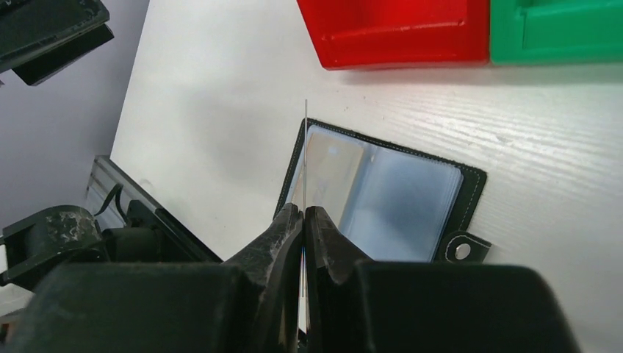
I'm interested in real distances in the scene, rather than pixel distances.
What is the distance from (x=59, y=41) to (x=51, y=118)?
0.441 meters

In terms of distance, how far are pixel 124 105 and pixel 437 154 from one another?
1.790 feet

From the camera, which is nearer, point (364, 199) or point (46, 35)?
point (46, 35)

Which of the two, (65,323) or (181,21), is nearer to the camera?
(65,323)

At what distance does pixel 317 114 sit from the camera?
28.9cm

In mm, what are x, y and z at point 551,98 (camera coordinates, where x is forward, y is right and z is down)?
(183, 142, -45)

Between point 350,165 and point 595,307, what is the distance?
0.168 meters

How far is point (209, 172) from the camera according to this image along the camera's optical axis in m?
0.381

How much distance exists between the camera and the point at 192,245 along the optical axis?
380 mm

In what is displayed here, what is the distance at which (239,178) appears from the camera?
1.133 ft

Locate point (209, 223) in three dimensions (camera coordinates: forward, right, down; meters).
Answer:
(0.373, -0.118, 0.057)

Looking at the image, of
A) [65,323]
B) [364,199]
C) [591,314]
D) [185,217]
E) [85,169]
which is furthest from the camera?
[85,169]

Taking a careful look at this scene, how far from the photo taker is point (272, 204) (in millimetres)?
312

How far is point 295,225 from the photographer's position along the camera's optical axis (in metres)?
0.114

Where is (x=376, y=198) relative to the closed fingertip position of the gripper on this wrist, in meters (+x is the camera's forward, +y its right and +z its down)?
(0.094, 0.054, -0.001)

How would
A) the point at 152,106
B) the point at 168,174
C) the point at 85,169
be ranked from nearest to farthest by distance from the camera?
the point at 168,174
the point at 152,106
the point at 85,169

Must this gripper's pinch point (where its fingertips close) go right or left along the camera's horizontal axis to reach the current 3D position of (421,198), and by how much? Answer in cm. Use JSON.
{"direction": "right", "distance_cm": 8.1}

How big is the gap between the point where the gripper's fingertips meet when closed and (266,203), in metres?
0.173

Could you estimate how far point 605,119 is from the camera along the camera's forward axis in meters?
0.167

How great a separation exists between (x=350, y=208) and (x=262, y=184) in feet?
0.347

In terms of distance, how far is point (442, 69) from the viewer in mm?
223

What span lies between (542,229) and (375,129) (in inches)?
5.02

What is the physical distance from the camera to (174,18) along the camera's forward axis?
0.476 m

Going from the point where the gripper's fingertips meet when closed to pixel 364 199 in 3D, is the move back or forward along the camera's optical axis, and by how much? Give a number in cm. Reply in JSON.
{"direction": "forward", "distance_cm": 10.0}

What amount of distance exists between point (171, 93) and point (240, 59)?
5.99 inches

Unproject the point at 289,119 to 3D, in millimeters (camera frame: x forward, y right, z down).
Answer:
(309, -19, -54)

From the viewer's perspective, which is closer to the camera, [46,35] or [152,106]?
[46,35]
